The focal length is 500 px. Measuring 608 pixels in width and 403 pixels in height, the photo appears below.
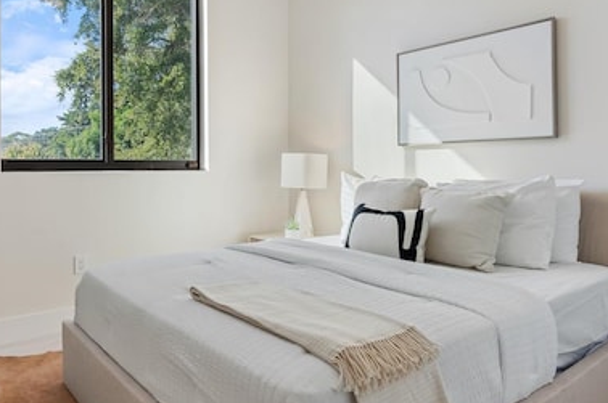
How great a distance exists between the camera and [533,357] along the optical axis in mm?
1690

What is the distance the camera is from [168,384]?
1.43m

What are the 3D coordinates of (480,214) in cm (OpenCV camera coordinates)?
(75, 5, 232)

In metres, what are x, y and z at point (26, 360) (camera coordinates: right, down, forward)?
(-1.45, 0.83, 2.50)

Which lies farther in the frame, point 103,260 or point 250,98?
point 250,98

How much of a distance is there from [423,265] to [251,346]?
1082mm

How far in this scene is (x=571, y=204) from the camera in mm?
2488

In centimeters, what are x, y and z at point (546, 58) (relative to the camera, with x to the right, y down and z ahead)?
(120, -73, 267)

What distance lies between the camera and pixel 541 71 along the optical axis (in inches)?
106

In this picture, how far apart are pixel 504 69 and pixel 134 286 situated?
2224mm

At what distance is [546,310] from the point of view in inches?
70.9

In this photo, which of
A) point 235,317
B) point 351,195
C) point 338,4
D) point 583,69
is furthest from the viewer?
point 338,4

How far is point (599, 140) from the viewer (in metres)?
2.58

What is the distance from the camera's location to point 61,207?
3012mm

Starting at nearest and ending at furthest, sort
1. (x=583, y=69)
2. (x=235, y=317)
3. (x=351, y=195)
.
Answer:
(x=235, y=317) < (x=583, y=69) < (x=351, y=195)

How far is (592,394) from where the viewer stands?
79.0 inches

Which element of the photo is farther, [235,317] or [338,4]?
[338,4]

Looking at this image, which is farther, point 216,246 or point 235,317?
point 216,246

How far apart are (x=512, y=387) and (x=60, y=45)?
310 cm

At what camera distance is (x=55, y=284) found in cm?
302

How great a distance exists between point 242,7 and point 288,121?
3.33 ft

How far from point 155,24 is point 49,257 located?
1.83 meters

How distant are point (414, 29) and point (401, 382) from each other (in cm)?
259
